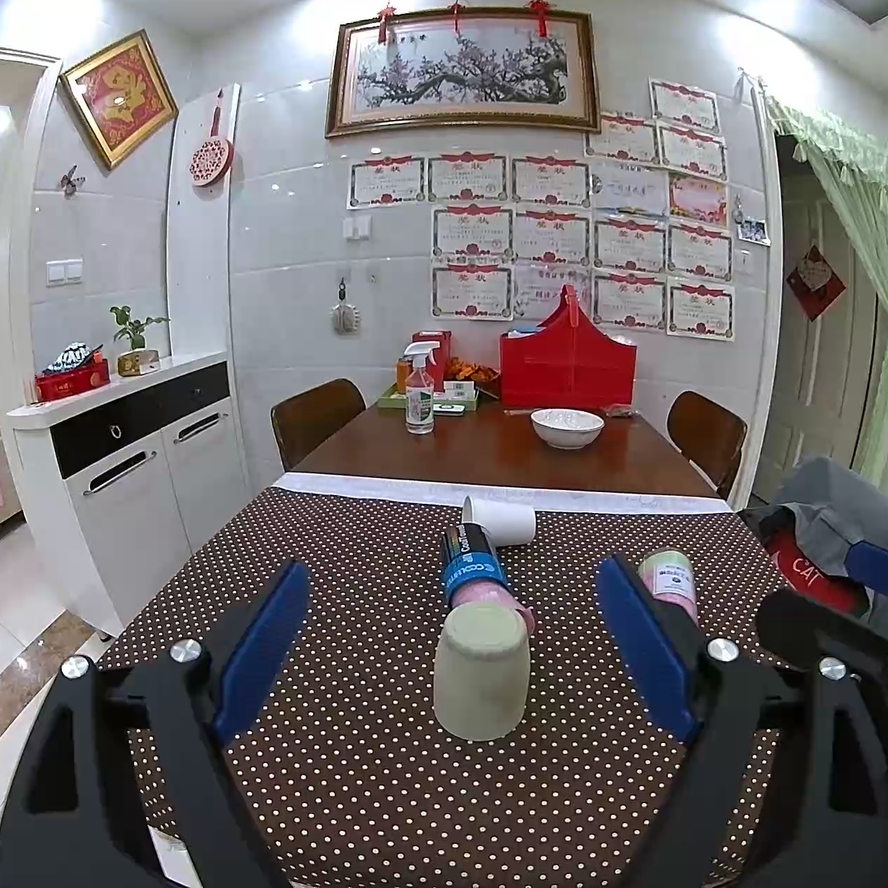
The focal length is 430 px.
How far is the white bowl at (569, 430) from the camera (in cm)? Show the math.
Actual size ≈ 15.0 cm
Opposite edges: (534, 429), (601, 429)
Apparent size = 601 − 534 = 67 px
Distance = focal length × actual size ÷ apparent size = 430 × 15.0 ÷ 67 = 96.3 cm
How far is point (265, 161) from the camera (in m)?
1.301
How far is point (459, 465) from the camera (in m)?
0.853
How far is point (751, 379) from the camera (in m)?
1.345
